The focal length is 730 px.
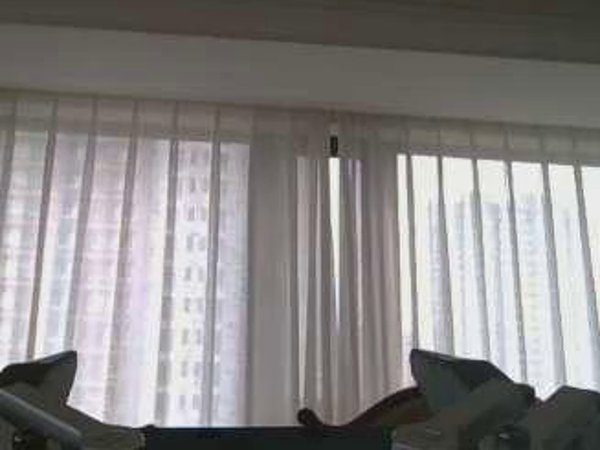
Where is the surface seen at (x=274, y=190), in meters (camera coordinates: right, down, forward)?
(-0.123, -0.163, 3.350)

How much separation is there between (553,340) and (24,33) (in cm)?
265.2

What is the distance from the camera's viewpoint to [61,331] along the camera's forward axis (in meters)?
3.035

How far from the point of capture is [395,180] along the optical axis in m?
3.504

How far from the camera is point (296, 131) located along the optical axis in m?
3.429

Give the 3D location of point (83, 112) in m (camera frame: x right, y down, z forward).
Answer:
(-1.004, -0.521, 3.245)

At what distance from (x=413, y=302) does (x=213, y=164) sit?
1.110 meters

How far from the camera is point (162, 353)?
3.099 m

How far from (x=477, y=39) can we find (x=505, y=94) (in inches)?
18.35

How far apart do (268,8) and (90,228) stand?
4.200 ft

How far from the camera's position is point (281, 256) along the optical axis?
329.2cm

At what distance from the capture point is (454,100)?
3.187 m

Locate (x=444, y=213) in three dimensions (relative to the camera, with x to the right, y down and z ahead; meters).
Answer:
(0.674, -0.055, 3.513)

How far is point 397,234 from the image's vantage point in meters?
3.449

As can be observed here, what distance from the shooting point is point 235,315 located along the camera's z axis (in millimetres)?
3197

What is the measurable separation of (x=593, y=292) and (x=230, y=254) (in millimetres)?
1708

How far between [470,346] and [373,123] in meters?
1.119

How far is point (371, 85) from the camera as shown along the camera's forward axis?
9.890 ft
